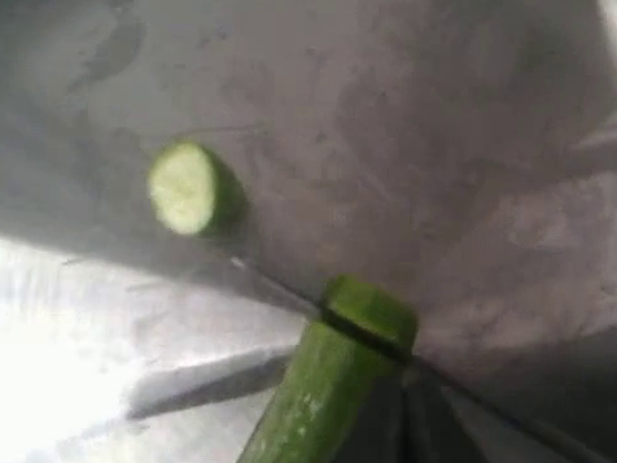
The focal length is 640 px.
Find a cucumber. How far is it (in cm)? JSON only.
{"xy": [193, 188], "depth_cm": 16.5}
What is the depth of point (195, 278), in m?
0.16
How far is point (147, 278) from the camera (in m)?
0.16
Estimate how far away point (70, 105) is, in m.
0.16
